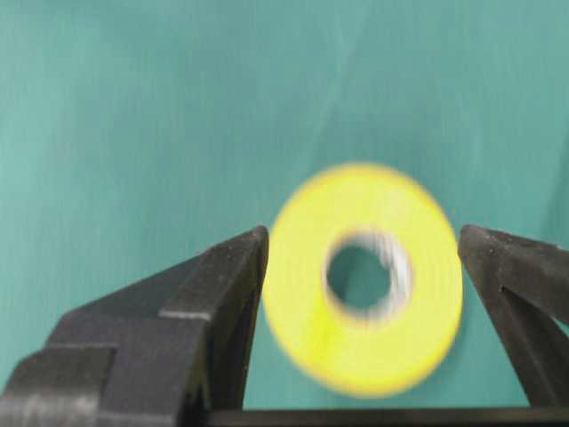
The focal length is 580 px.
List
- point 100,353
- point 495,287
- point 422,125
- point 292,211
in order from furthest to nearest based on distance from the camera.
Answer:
point 422,125, point 292,211, point 495,287, point 100,353

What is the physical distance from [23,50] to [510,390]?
237 millimetres

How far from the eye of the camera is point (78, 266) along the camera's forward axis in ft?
0.710

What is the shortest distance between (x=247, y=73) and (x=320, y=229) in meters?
0.076

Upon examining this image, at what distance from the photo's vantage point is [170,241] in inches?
8.79

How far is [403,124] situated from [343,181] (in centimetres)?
4.8

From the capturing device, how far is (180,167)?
230 millimetres

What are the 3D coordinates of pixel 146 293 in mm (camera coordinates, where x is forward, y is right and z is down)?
(98, -23, 12)

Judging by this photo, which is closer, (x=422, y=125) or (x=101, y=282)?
(x=101, y=282)

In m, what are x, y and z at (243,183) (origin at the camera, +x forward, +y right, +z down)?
(0.232, -0.015, -0.015)

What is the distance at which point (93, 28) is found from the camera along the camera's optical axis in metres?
0.235

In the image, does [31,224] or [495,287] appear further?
[31,224]

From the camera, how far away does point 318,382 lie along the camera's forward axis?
22.1 cm

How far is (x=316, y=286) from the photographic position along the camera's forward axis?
210mm

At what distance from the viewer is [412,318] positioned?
0.699ft

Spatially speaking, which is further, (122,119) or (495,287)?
(122,119)

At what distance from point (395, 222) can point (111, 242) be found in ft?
0.355

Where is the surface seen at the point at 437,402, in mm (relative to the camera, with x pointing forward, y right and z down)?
(227, 62, 71)

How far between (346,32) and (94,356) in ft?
0.685

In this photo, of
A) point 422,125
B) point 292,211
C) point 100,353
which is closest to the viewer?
point 100,353

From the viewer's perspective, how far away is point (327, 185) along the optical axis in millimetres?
218

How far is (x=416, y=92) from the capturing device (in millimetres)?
252

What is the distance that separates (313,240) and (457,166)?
79 millimetres
